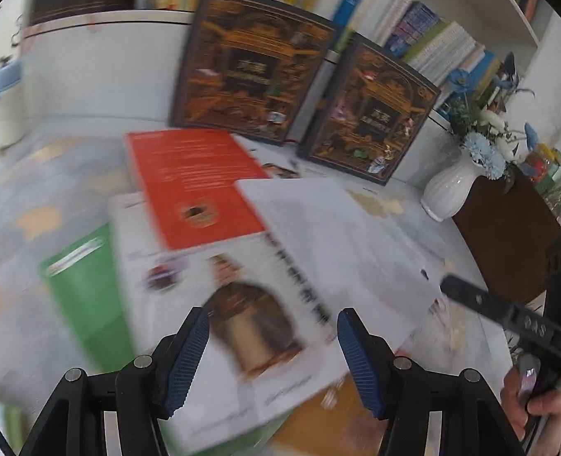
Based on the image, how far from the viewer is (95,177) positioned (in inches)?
9.32

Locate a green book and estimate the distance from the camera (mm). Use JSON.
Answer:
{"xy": [88, 285], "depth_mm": 155}

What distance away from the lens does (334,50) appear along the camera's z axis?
0.309 metres

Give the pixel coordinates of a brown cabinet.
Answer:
(513, 227)

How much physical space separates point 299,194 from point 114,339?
0.244 metres

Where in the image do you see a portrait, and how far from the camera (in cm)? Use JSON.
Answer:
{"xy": [232, 322], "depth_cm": 17.1}

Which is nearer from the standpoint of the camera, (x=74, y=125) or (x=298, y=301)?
(x=298, y=301)

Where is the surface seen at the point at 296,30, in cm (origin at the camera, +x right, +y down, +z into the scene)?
(2.5, -27.0, 26.9)

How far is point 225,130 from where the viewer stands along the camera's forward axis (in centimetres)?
38.2

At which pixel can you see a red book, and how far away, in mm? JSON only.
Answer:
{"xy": [191, 186], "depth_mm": 247}

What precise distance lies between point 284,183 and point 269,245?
10.4cm

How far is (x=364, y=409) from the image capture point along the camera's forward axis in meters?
0.171

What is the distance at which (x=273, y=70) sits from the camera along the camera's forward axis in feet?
1.037

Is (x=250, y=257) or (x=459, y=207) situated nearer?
(x=250, y=257)

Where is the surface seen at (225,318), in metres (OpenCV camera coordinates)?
(-0.039, 0.065, 0.171)

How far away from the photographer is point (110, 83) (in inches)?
11.31

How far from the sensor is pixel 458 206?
45.1cm

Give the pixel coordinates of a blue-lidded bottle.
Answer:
[5,95]

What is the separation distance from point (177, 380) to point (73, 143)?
37.2cm

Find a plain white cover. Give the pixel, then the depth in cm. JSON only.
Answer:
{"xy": [336, 235], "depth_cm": 28.3}

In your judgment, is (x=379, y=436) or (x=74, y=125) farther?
(x=74, y=125)

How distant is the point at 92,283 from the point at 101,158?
0.629 feet

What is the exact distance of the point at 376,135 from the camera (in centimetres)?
40.4
